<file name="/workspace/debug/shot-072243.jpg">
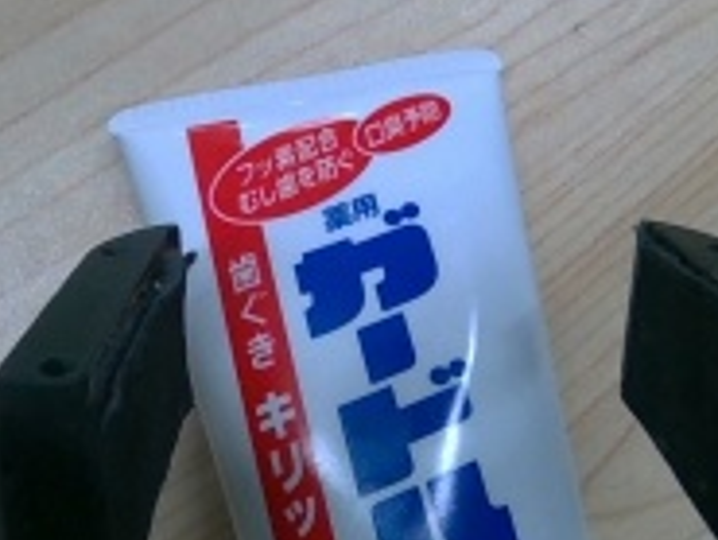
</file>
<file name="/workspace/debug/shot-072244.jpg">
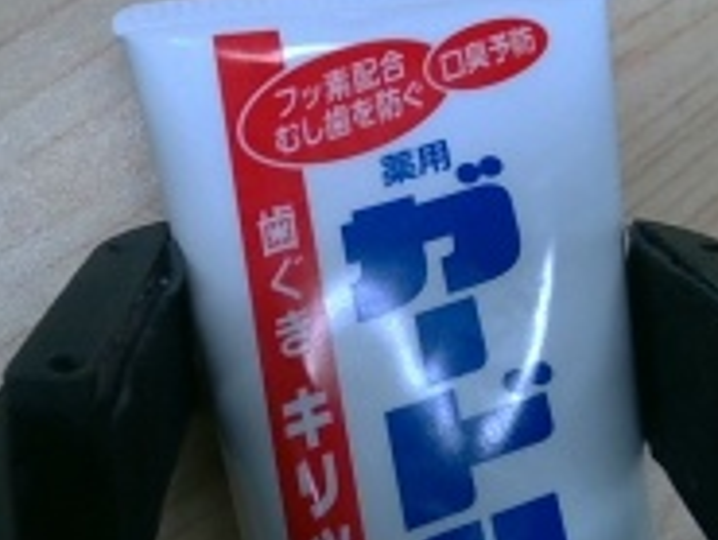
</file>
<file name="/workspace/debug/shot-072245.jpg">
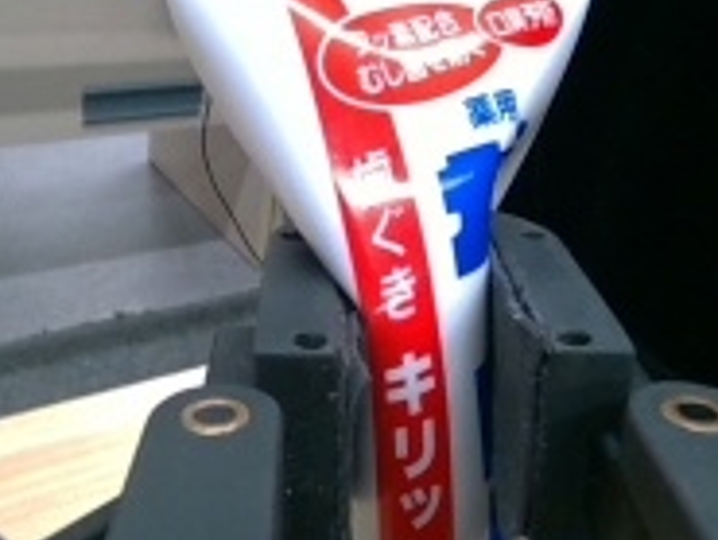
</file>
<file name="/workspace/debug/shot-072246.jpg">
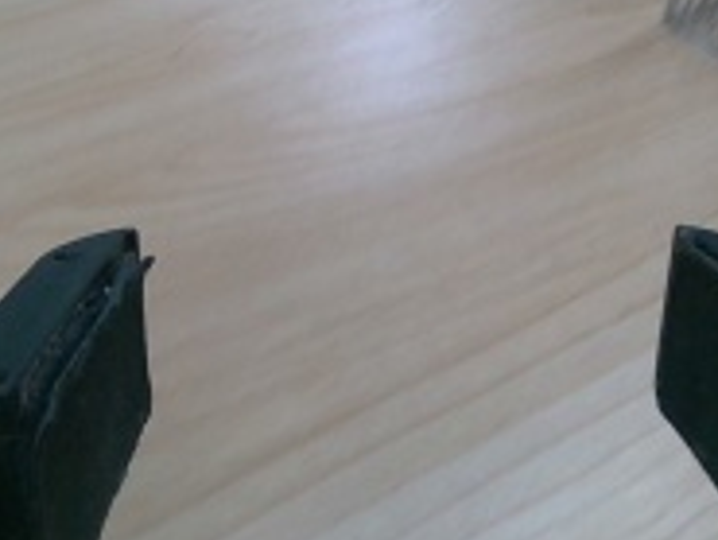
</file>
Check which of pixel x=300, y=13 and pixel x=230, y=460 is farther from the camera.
pixel x=300, y=13

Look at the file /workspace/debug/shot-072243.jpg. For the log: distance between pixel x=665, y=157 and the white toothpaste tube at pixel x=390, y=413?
2.7 inches

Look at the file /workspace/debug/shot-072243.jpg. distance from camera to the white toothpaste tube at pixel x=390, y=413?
4.4 inches

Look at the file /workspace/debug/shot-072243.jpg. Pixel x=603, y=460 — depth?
5.5 inches

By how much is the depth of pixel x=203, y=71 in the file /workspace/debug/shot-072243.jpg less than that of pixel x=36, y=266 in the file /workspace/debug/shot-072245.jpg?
57.4 inches

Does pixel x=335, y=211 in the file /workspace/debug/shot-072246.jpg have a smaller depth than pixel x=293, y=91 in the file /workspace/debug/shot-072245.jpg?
nope

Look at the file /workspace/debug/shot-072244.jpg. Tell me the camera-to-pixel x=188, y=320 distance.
3.3 inches

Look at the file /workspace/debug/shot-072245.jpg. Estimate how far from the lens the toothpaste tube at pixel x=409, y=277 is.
3.6 inches

